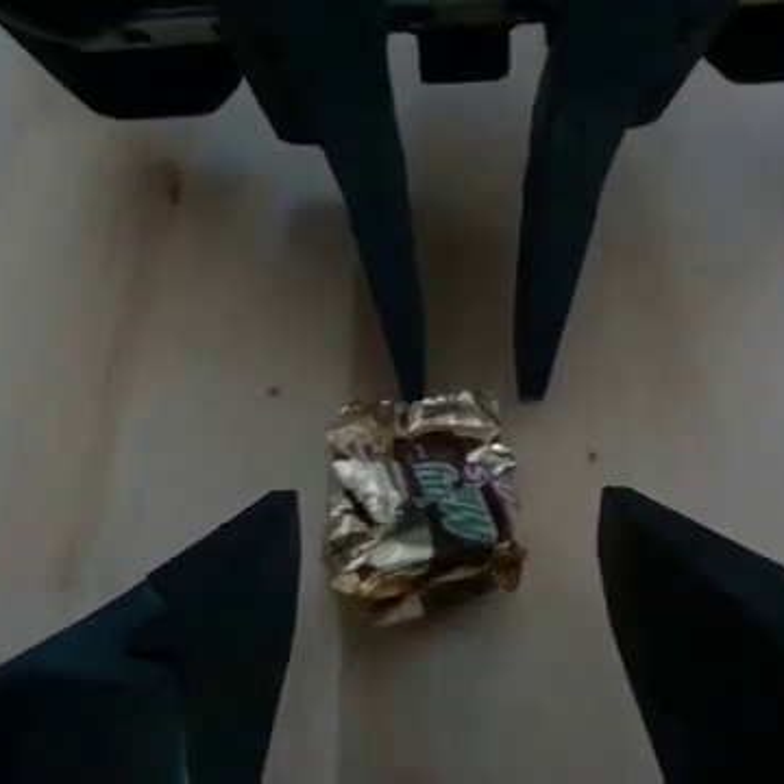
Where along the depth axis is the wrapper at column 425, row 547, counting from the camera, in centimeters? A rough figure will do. 11 centimeters
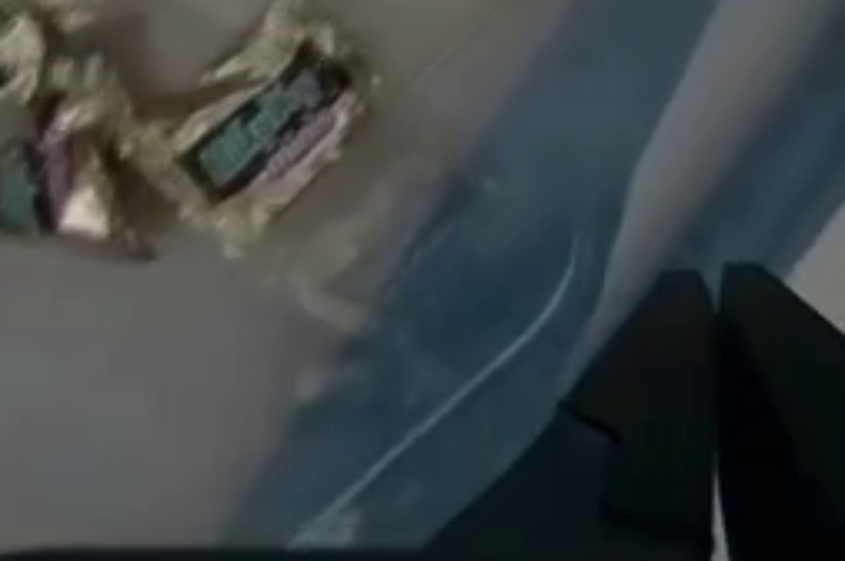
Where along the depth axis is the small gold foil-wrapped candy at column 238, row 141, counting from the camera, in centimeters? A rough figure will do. 24 centimeters
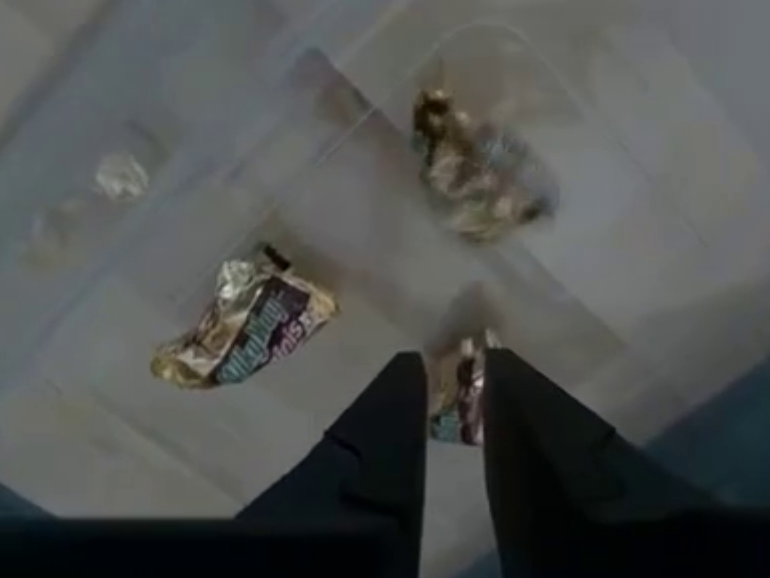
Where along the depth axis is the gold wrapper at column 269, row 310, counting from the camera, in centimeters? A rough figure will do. 18 centimeters
